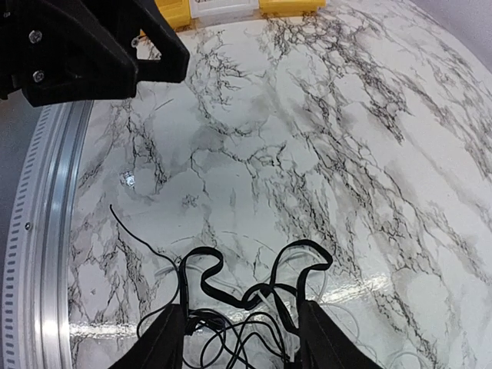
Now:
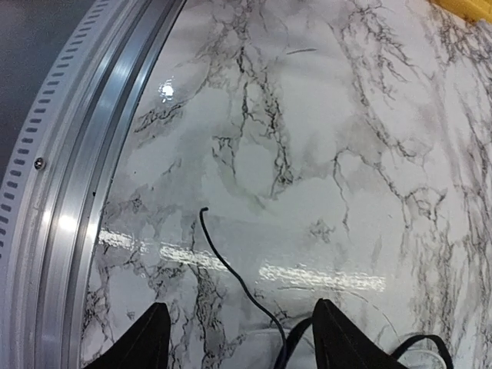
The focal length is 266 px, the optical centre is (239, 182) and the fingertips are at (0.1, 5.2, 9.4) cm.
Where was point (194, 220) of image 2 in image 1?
[117, 222]
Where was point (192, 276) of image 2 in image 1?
[122, 253]
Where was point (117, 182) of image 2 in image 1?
[74, 218]
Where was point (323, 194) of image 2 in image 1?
[186, 179]
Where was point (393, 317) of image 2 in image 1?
[265, 239]
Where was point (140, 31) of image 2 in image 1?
[71, 130]
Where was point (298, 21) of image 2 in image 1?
[161, 85]
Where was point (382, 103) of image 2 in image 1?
[221, 111]
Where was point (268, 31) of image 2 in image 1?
[143, 100]
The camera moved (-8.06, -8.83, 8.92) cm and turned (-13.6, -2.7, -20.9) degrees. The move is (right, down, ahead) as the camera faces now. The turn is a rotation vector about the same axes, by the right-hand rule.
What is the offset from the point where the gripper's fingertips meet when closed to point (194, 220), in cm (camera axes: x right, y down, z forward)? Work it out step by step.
Match in image 1: (117, 222)
Lens distortion: noticeable, but triangulation still works here
With the camera's turn undone = (117, 222) rotated by (13.6, 2.7, 20.9) degrees = (136, 116)
Disparity in y = 116 − 220 = -104 px
Pixels from centre = 116 − 182 = -66 px
Depth = (focal length × move down − pixels from centre × move ahead) / disparity = (266 × (-8.83) − (-66) × 8.92) / (-104) = (-2348.78 − (-588.72)) / (-104) = -1760.06 / (-104) = 16.9 cm
Right of the camera = (x − centre x) × depth / focal length = (194 − 239) × 16.9 / 266 = -2.9 cm
Down from the camera = (y − centre y) × depth / focal length = (220 − 182) × 16.9 / 266 = 2.4 cm
From the fingertips = (right, down, depth) − fingertips = (-2.9, 2.4, 16.9) − (0.1, 5.2, 9.4) = (-3.0, -2.8, 7.5) cm
Between the fingers? no
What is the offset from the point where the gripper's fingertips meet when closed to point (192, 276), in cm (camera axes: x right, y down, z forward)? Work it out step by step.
Match in image 1: (122, 253)
Lens distortion: noticeable, but triangulation still works here
With the camera's turn undone = (122, 253) rotated by (13.6, 2.7, 20.9) degrees = (132, 147)
Disparity in y = 147 − 276 = -129 px
Pixels from centre = 147 − 182 = -35 px
Depth = (focal length × move down − pixels from centre × move ahead) / disparity = (266 × (-8.83) − (-35) × 8.92) / (-129) = (-2348.78 − (-312.2)) / (-129) = -2036.58 / (-129) = 15.8 cm
Right of the camera ≈ -3.0 cm
Down from the camera ≈ 5.9 cm
From the fingertips = (right, down, depth) − fingertips = (-3.0, 5.9, 15.8) − (0.1, 5.2, 9.4) = (-3.1, 0.7, 6.4) cm
Between the fingers? no
